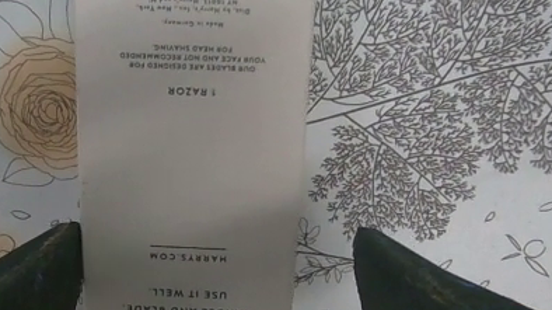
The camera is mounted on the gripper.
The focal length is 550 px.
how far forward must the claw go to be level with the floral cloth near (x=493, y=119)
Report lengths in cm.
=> 3.8 centimetres ahead.
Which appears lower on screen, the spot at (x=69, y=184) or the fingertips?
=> The fingertips are lower in the camera image.
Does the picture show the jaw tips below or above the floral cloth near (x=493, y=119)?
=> The jaw tips appear below the floral cloth near (x=493, y=119) in the picture.
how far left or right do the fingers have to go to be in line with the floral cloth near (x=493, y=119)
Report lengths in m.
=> Close to 0.084 metres to the right.
